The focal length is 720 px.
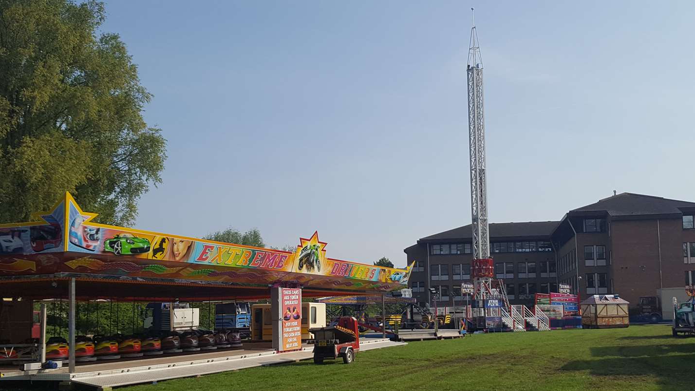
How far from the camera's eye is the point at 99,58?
116 ft

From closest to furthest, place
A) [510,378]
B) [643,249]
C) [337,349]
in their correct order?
[510,378] < [337,349] < [643,249]

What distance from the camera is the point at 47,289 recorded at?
24.3m

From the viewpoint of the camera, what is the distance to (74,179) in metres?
31.7

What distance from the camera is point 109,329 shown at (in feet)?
136

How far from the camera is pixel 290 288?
98.5ft

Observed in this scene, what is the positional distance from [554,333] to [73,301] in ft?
110

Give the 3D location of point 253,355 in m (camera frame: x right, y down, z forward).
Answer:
(-3.55, 6.09, 27.09)

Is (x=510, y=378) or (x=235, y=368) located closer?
(x=510, y=378)

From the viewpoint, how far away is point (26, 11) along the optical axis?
32.6 m

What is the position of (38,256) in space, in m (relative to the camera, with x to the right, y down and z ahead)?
(-7.65, 1.51, 17.82)

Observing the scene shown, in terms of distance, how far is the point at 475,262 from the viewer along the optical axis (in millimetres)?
67909

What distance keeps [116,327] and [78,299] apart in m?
11.2

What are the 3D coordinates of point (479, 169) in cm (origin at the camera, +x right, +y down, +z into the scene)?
(1467, -284, 7898)

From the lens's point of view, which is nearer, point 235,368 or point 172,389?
point 172,389

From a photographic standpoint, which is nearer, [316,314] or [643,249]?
[316,314]

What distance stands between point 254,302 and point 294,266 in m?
20.3

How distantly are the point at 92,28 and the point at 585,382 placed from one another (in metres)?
29.7

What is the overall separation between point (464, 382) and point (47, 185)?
70.2ft

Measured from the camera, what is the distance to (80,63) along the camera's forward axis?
1368 inches

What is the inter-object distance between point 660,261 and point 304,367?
6352 centimetres

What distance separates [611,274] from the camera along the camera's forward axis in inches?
3054

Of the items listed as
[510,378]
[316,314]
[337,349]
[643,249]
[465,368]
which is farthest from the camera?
[643,249]
